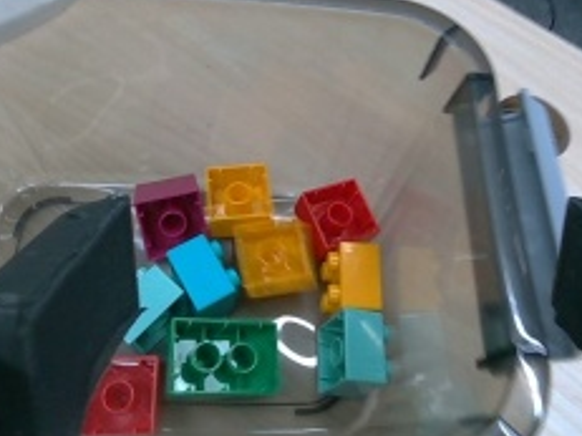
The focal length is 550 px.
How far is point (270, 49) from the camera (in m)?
0.22
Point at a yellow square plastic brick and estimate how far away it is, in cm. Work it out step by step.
Pixel: (275, 268)
Endpoints: (237, 263), (310, 253)
Size in the image = √((310 − 237)² + (263 − 253)²) = 74 px
True size ≈ 3.5 cm
Distance from the camera = focal length × true size ÷ size in the image = 550 × 3.5 ÷ 74 = 26.0 cm
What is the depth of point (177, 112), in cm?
25.6
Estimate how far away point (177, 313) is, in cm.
24.5
